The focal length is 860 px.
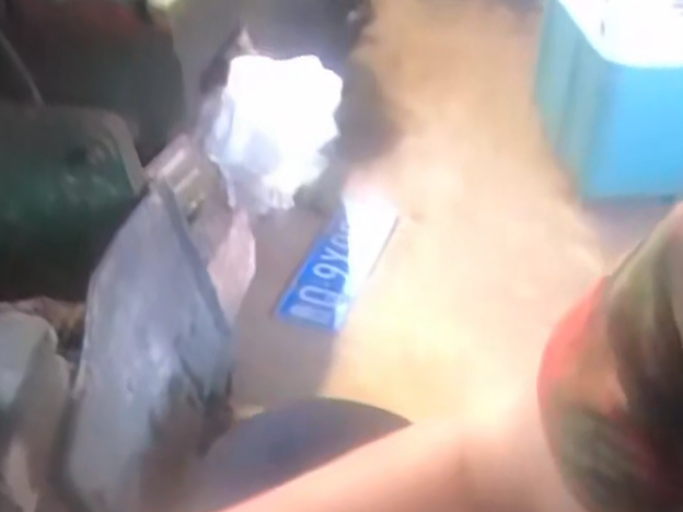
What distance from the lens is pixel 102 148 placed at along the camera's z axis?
1268mm

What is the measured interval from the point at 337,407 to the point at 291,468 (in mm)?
107

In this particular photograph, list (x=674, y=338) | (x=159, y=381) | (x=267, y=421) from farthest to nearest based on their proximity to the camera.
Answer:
(x=159, y=381) → (x=267, y=421) → (x=674, y=338)

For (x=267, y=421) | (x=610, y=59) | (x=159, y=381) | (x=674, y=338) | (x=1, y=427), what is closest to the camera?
(x=674, y=338)

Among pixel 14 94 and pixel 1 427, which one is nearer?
pixel 1 427

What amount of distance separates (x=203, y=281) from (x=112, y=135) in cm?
33.9

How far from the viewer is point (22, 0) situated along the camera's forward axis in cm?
132.4

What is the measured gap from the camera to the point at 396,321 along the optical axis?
1.614 meters

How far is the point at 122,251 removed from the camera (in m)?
1.262

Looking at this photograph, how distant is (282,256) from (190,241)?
0.928ft

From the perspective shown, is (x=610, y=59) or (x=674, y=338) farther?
(x=610, y=59)

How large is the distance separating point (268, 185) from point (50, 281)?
1.460 ft

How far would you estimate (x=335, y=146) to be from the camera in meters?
1.667

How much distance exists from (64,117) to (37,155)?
0.117m

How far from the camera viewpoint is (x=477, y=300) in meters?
1.673

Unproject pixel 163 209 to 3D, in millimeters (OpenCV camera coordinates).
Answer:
(-285, -75, 1373)

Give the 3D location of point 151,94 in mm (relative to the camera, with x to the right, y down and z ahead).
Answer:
(-322, -274, 1449)

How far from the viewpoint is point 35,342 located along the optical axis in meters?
0.910

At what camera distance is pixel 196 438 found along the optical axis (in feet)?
4.400

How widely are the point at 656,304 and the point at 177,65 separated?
1.245 meters

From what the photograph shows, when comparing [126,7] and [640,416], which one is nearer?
[640,416]

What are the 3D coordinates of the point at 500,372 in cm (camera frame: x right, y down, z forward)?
(30.3, 22.2, 166.4)

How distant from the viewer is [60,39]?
1.327 meters
